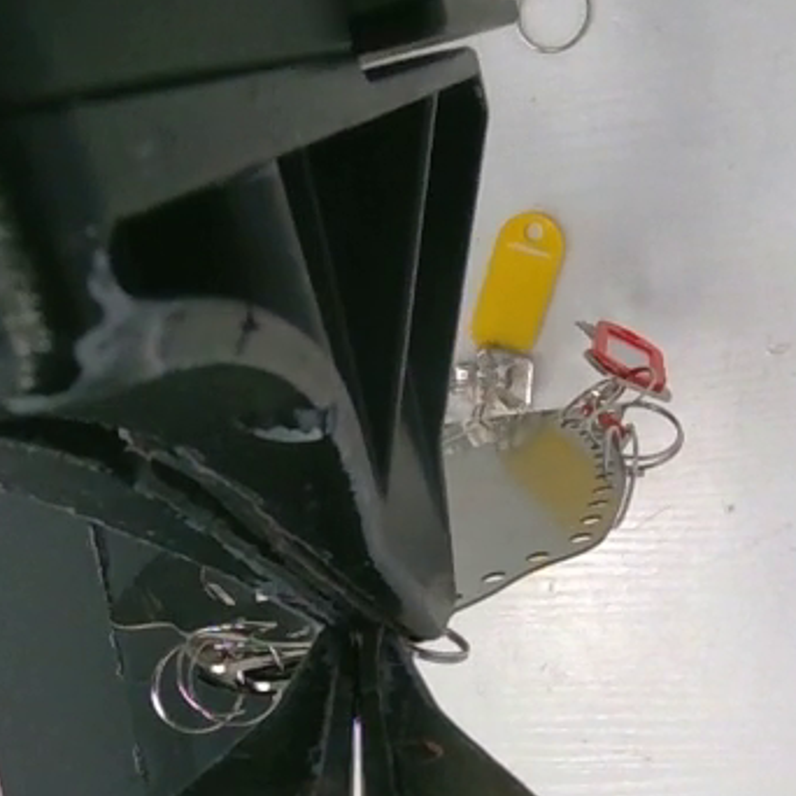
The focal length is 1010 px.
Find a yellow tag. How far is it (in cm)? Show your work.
Position in the image: (515, 280)
Edges: (499, 350), (540, 211)
Apparent span = sqrt((540 - 499)**2 + (350 - 211)**2) = 145 px
Real span ~ 4.6 cm
Distance from the camera = focal length * real span / apparent span = 1010 * 4.6 / 145 = 32.0 cm
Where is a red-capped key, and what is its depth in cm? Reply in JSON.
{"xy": [617, 354], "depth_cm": 33.1}
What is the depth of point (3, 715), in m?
0.417
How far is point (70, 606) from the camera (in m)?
0.396
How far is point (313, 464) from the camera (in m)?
0.096
